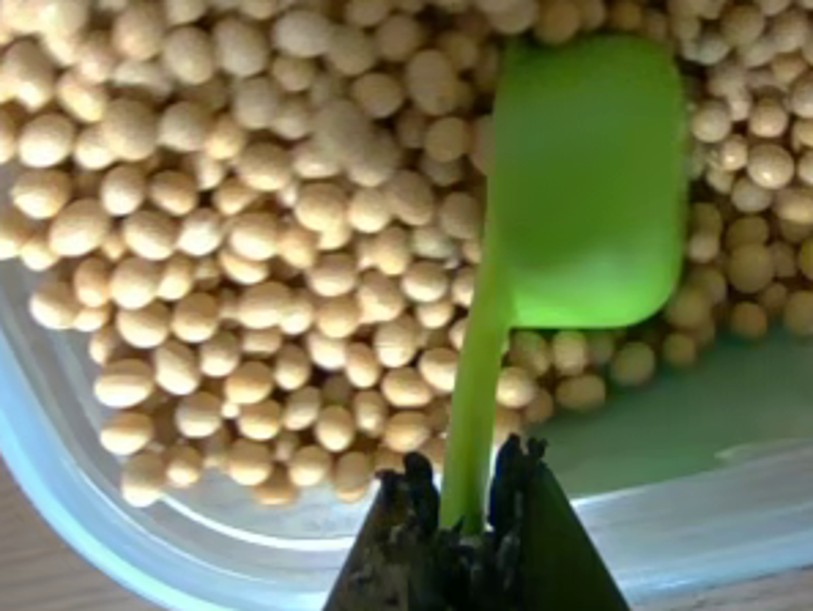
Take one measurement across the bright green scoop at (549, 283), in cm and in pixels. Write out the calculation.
Actual span ≈ 2.5 cm
Edge pixels: (479, 273), (666, 300)
Span in pixels = sqrt((666 - 479)^2 + (300 - 273)^2) = 189 px
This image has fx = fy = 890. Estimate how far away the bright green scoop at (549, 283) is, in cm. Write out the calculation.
Depth = focal length * actual span / span in pixels = 890 * 2.5 / 189 = 11.8 cm
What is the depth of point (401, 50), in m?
0.116
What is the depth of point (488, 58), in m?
0.118
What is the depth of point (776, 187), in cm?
12.6
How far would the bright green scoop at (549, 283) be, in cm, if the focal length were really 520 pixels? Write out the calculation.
Depth = focal length * actual span / span in pixels = 520 * 2.5 / 189 = 6.9 cm
